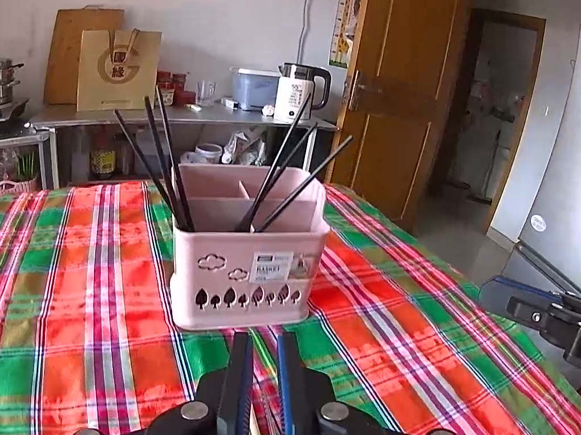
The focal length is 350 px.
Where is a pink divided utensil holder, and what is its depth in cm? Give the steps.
Position in the image: (230, 280)
Edges: (174, 245), (321, 254)
Apparent size = sqrt((321 - 174)**2 + (254 - 245)**2) = 147 px
Physical size ~ 13.8 cm
Depth = focal length * physical size / apparent size = 350 * 13.8 / 147 = 32.9 cm
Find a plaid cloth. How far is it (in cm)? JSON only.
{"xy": [43, 332], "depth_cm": 28.6}
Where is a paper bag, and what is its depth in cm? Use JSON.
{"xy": [118, 62], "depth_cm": 107.5}
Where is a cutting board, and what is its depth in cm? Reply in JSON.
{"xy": [61, 77], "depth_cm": 116.6}
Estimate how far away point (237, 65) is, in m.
1.505
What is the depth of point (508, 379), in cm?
32.6
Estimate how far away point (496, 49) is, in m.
2.501
